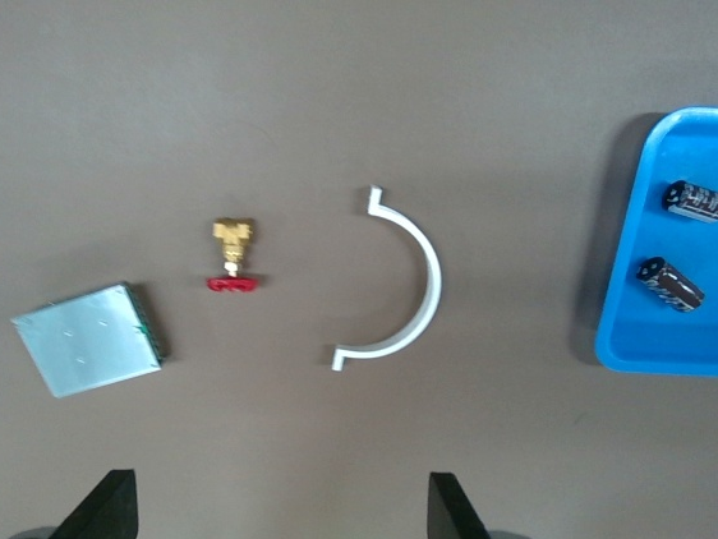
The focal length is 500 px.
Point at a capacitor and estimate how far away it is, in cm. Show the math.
Location: (657, 273)
Endpoints: (661, 296), (680, 273)
Apparent size = √((680 - 661)² + (296 - 273)²) = 30 px
True size ≈ 2.9 cm
Depth = focal length · true size / apparent size = 500 · 2.9 / 30 = 48.3 cm
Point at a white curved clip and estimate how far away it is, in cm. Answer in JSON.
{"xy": [406, 335], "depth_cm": 52.8}
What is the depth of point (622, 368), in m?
0.53
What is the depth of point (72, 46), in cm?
46.4
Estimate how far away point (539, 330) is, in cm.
54.6
